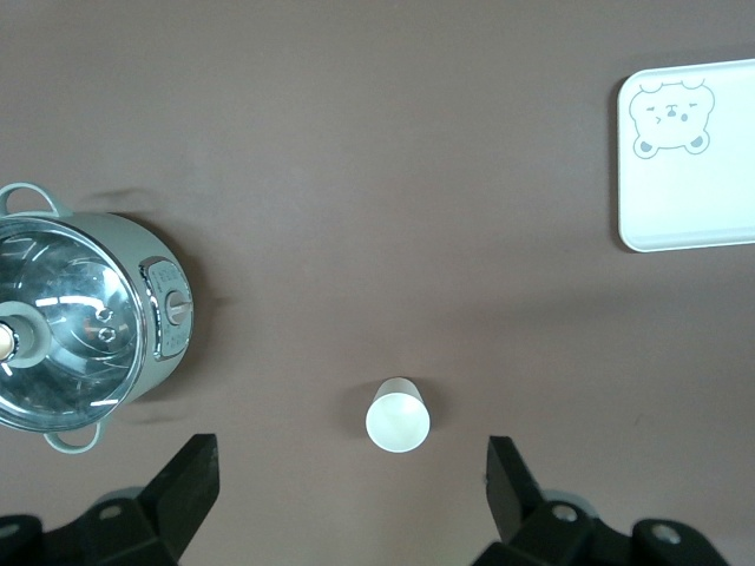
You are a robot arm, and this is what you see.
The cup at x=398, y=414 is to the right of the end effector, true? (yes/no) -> yes
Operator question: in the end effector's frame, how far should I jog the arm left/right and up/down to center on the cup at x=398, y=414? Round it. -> The gripper should go 3 cm right and 12 cm down.
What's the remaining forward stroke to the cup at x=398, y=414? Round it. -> 38 cm in the pointing direction.
